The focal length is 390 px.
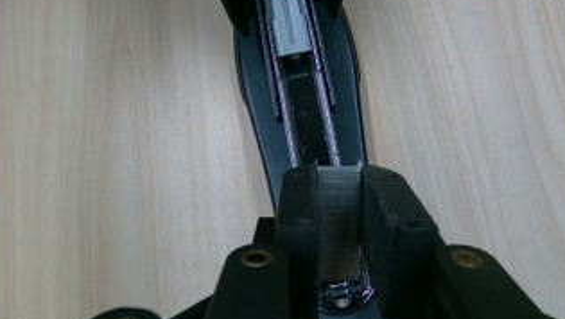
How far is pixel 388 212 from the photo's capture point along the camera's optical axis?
7.9cm

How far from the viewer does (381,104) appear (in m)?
0.176

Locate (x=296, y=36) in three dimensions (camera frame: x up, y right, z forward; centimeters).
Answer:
(4.4, 0.5, 14.2)

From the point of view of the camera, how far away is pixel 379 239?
8.3 cm

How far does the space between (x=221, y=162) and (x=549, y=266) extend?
14.6 centimetres

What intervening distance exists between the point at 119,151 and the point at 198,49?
6.1 centimetres

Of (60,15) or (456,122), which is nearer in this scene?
(456,122)

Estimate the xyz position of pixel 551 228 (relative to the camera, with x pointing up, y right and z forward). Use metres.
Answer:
(-0.029, 0.112, 0.154)

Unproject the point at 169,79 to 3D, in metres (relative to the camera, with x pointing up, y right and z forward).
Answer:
(0.038, -0.054, 0.192)

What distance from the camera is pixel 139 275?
17.3 cm

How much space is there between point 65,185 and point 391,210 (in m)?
0.164

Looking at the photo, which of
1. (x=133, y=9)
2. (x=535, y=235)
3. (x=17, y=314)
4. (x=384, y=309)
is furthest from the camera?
(x=133, y=9)

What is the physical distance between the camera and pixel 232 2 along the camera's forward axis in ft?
0.473

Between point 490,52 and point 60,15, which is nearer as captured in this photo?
point 490,52

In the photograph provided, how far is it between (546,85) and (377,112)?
0.250ft

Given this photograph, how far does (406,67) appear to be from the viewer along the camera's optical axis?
17.8cm

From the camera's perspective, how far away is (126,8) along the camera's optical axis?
204 millimetres

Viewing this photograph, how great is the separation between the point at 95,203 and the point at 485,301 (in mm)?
171

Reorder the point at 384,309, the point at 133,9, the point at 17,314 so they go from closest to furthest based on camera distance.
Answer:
the point at 384,309 < the point at 17,314 < the point at 133,9

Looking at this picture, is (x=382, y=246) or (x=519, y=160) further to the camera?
(x=519, y=160)

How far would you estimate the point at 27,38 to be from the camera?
0.681 ft

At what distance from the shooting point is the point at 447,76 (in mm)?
175

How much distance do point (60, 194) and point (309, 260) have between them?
15.4 centimetres
